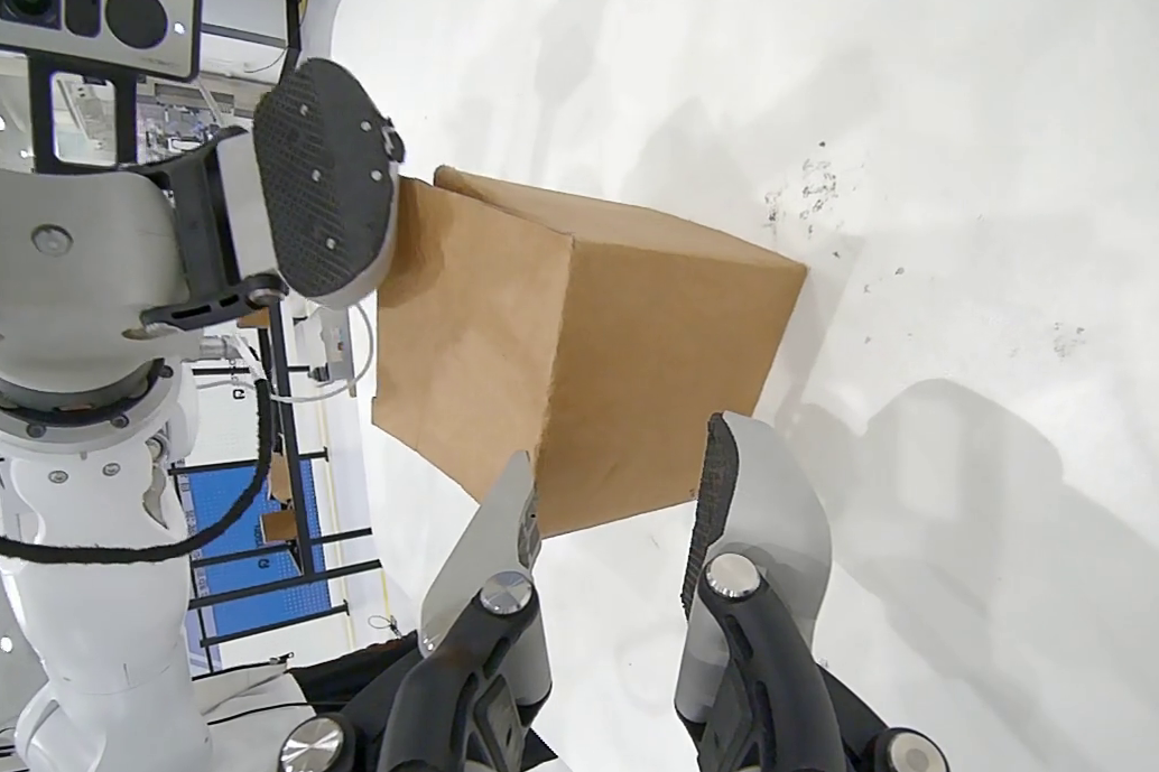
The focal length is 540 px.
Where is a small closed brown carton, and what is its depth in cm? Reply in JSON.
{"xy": [621, 346], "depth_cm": 12.6}
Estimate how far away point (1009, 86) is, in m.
0.106
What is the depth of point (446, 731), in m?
0.068
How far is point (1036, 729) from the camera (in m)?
0.117
